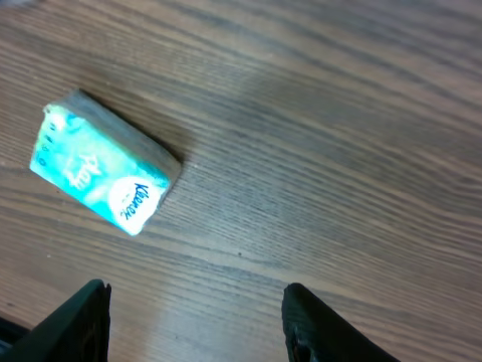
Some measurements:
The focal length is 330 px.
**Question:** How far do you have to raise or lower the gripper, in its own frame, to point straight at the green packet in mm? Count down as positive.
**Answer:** -10

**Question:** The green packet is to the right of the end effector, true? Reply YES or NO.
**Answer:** NO

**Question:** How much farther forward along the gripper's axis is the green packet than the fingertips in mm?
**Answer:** 84

